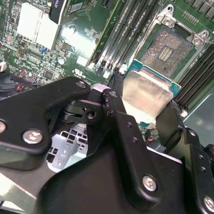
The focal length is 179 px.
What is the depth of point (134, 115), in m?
0.156
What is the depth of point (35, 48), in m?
0.241
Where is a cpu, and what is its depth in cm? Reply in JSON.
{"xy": [146, 92], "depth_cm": 14.2}
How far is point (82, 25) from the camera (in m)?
0.224
